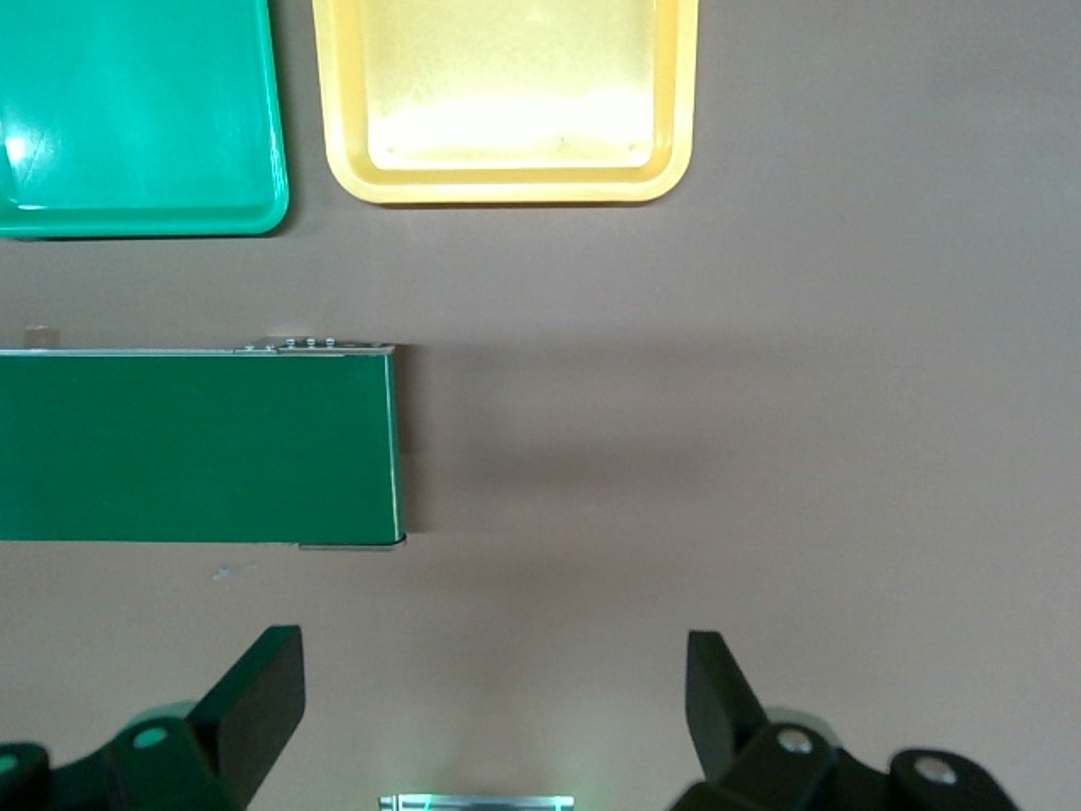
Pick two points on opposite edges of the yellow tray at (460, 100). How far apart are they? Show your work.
Actual span ≈ 26.5 cm
Opposite edges: (323, 102), (693, 102)
Apparent span = 693 − 323 = 370 px
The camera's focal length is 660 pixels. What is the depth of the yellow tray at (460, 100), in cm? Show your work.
Distance from the camera = focal length × actual span / apparent span = 660 × 26.5 / 370 = 47.3 cm
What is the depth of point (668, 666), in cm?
61.6
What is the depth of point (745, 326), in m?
0.529
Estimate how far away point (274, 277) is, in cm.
52.4
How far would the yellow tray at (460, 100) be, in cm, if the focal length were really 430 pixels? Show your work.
Distance from the camera = focal length × actual span / apparent span = 430 × 26.5 / 370 = 30.8 cm
